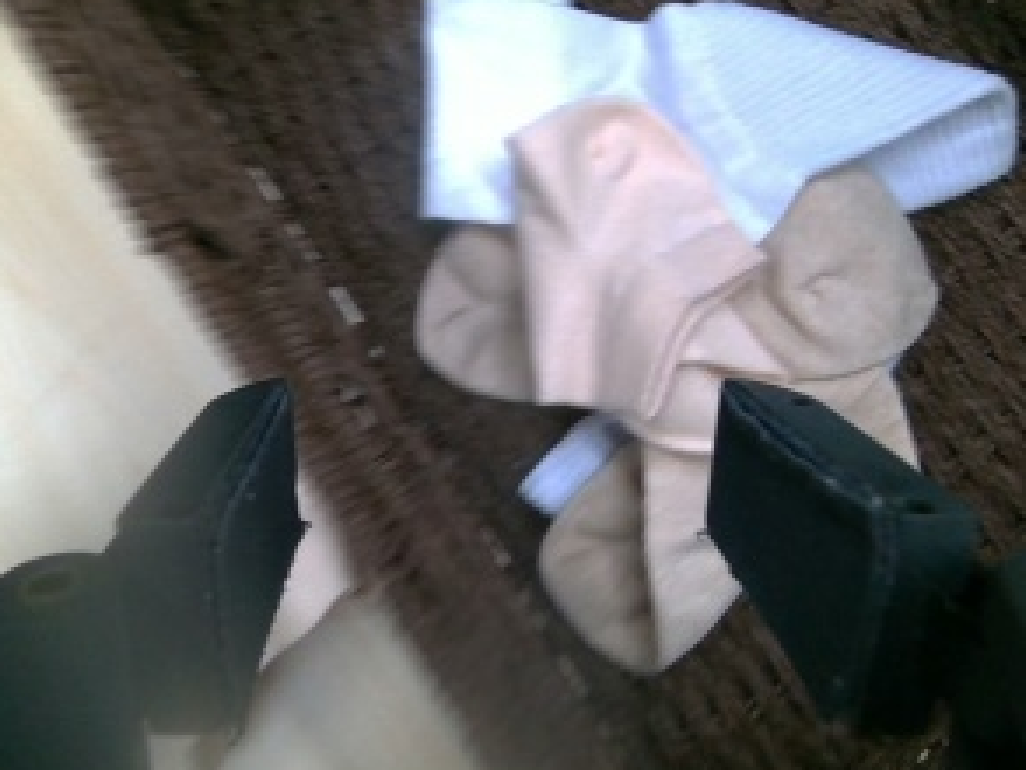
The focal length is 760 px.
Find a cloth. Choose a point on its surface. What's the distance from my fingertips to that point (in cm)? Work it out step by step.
Where the fingertips would meet: pixel (496, 432), depth ≈ 11.2 cm
Cloth: pixel (789, 99), depth ≈ 23.4 cm
Forward = object depth - fingertip depth = 23.4 - 11.2 = 12.2 cm
Right of the fingertips ≈ 10.0 cm
Down from the fingertips ≈ -9.6 cm
Distance = sqrt(forward^2 + right^2 + down^2) = sqrt(12.2^2 + 10.0^2 + (-9.6)^2) = 18.5 cm
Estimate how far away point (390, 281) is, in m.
0.27
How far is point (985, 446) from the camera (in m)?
0.25
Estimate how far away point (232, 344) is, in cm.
16.1
